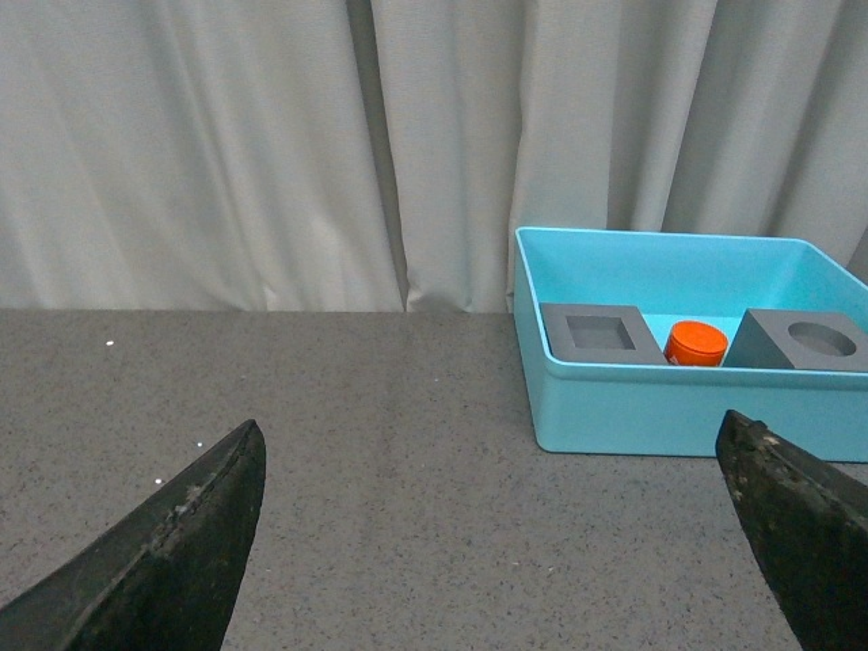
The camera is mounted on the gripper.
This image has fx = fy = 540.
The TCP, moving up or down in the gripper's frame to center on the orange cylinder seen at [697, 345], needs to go 181 millimeters down.
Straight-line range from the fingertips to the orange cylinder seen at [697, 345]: 438 millimeters.
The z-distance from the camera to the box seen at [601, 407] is 414 millimeters.
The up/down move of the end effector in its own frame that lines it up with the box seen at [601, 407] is 189 millimeters down.
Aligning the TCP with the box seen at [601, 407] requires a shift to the right.
